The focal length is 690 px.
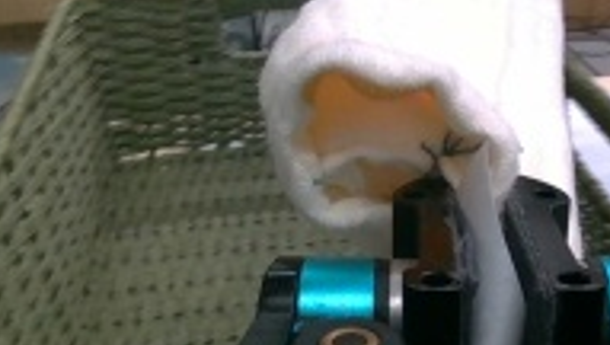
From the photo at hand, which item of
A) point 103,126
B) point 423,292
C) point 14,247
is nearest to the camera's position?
point 423,292

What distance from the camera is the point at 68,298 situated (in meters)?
0.336

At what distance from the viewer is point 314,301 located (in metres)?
0.084

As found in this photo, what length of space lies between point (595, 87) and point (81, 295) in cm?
26.7

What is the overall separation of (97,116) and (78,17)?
0.194 ft

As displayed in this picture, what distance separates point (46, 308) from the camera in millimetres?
304

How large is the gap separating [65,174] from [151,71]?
126mm

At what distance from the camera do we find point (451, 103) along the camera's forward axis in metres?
0.112

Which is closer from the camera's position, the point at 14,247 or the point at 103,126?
the point at 14,247

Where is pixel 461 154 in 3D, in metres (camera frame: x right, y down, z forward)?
(0.025, -0.003, 0.109)

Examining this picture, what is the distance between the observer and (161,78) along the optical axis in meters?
0.467

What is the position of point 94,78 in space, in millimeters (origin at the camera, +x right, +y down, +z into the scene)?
(-128, -58, 453)

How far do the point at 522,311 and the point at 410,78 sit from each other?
0.047 metres

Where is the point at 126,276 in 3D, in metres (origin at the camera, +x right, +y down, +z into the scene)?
(-0.094, 0.056, 0.384)

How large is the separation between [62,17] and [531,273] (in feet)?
1.213

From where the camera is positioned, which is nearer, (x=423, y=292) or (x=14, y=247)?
(x=423, y=292)

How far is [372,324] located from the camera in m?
0.073

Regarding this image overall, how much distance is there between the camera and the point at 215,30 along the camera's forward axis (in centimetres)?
45.7

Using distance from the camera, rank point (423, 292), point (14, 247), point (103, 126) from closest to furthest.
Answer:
point (423, 292) < point (14, 247) < point (103, 126)

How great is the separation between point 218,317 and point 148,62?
0.612ft

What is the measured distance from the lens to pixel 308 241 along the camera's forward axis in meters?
0.403

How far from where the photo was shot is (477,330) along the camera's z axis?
0.085 metres
